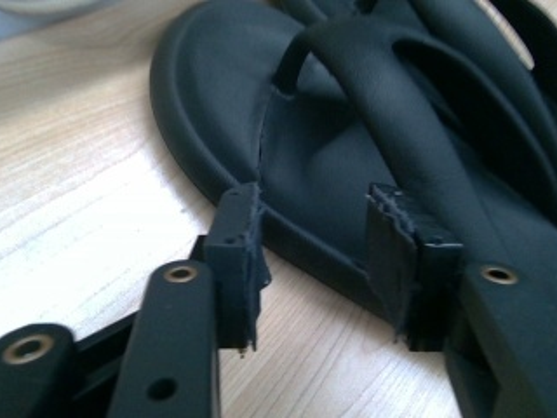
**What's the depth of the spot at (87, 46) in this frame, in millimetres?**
Close to 168 millimetres.

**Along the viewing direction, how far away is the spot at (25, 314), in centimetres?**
About 12.2 centimetres.

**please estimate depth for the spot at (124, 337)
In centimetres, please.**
I'd say 7.0 centimetres.

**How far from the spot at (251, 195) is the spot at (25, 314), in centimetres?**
approx 8.8 centimetres

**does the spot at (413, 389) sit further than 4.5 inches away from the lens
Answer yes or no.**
Yes.

